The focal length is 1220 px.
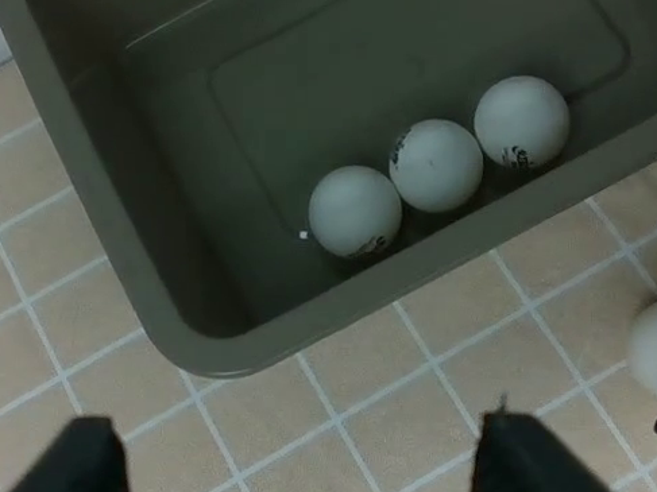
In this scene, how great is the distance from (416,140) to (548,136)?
54 mm

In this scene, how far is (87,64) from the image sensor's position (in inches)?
20.58

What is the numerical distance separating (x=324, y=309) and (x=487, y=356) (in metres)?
0.107

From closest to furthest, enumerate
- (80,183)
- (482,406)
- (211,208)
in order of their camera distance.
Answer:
1. (80,183)
2. (482,406)
3. (211,208)

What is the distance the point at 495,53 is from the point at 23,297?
24.0cm

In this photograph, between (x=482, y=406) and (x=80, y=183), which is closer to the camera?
(x=80, y=183)

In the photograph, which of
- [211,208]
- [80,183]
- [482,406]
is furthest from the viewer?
[211,208]

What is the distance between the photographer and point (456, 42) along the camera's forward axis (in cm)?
55.7

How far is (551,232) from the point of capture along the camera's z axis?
0.528 m

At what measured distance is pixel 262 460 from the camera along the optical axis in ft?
1.672

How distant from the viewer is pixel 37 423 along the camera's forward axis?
52.4 centimetres

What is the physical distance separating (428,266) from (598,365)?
113 millimetres

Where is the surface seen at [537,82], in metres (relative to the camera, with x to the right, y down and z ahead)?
(0.087, -0.068, 0.511)

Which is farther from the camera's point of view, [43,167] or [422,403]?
[43,167]

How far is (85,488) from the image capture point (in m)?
0.099

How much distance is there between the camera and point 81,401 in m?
0.525

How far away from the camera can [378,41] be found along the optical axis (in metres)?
0.562

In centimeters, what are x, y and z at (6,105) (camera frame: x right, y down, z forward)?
(-15.5, -6.7, 57.5)

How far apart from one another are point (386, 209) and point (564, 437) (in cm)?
11.7

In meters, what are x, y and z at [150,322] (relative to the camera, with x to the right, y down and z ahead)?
(-0.065, 0.028, 0.439)

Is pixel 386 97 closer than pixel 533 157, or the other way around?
pixel 533 157

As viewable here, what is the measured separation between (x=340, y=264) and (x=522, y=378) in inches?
3.55

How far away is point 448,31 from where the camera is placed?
560 millimetres
